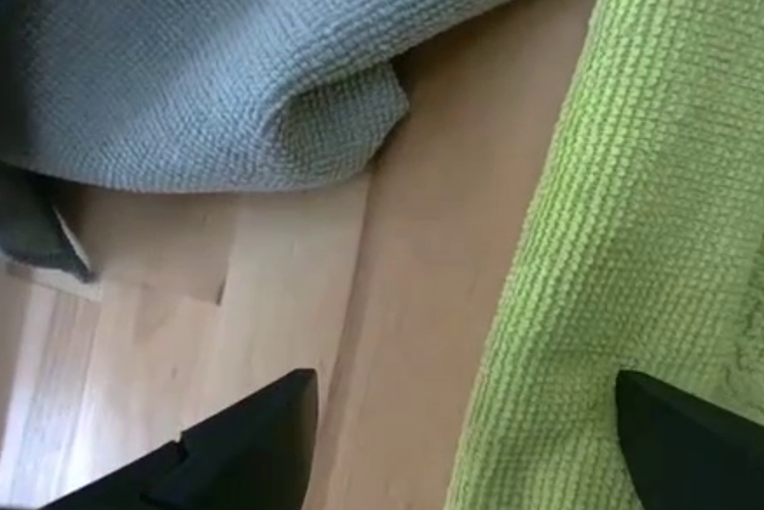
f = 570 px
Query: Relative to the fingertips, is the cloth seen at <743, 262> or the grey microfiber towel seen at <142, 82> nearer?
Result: the cloth
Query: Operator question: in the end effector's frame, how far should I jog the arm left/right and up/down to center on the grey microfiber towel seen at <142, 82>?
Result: 0.076 m left, then 0.057 m up
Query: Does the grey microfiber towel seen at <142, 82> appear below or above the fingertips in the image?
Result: above
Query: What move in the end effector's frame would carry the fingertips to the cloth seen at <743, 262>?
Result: 0.052 m right, then 0.025 m up, then 0.006 m forward
